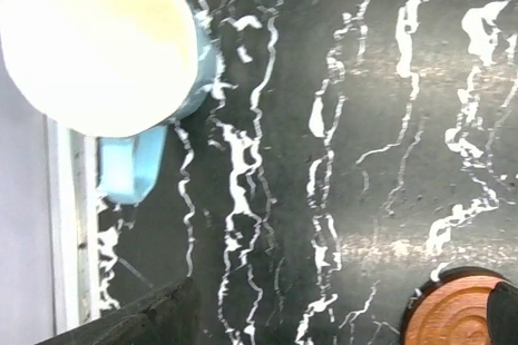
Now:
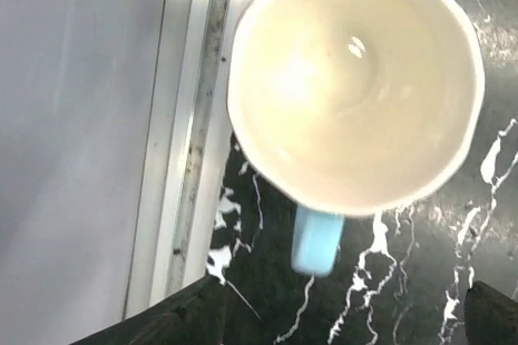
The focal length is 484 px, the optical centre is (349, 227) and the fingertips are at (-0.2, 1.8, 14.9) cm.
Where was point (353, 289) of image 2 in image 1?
[229, 251]
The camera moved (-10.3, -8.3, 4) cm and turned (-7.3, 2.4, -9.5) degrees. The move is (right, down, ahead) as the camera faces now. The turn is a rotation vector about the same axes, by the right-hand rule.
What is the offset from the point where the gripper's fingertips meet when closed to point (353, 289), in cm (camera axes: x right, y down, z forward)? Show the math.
In image 1: (229, 251)
Lens distortion: small
Corrected for the turn = (229, 251) rotated by (7.3, -2.4, 9.5) degrees = (210, 167)
Parallax in x = 210 - 353 = -143 px
Pixels from centre = 210 - 349 = -139 px
Depth = (focal length × move right - pixels from centre × move ahead) / parallax = (484 × (-10.3) - (-139) × 4) / (-143) = (-4985.2 - (-556)) / (-143) = -4429.2 / (-143) = 31.0 cm
Right of the camera = (x - centre x) × depth / focal length = (353 - 349) × 31.0 / 484 = 0.3 cm
Down from the camera = (y - centre y) × depth / focal length = (289 - 227) × 31.0 / 484 = 4.0 cm
From the fingertips = (right, down, depth) - fingertips = (0.3, 4.0, 31.0) - (-0.2, 1.8, 14.9) = (0.5, 2.2, 16.1) cm
Between the fingers? no
